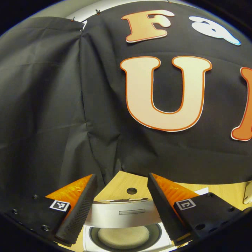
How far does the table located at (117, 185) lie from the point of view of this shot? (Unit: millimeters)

It's 513 millimeters away.

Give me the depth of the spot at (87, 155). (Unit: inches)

Roughly 21.5 inches.

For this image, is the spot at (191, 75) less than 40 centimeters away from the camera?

yes

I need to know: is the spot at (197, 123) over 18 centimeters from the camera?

yes

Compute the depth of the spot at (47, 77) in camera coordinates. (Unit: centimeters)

I'd estimate 35.7 centimeters.

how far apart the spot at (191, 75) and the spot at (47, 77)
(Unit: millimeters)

It comes to 545 millimeters.

